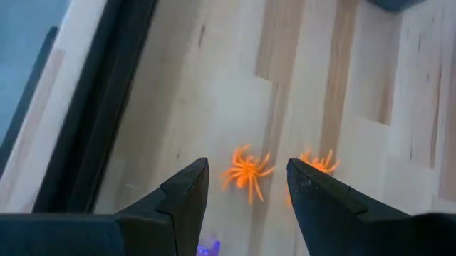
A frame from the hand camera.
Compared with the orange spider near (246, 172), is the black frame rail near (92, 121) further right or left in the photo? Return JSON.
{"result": "left"}
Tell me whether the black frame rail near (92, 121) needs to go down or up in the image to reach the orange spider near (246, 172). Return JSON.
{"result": "down"}
